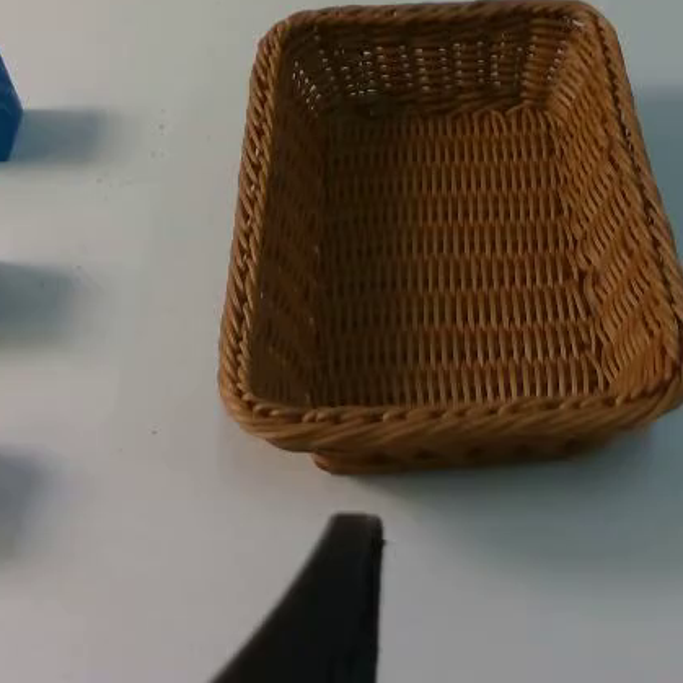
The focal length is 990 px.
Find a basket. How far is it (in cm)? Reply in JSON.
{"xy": [457, 292], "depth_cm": 51.5}
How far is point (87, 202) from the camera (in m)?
0.576
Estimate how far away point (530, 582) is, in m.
0.415
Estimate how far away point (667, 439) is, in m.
0.458
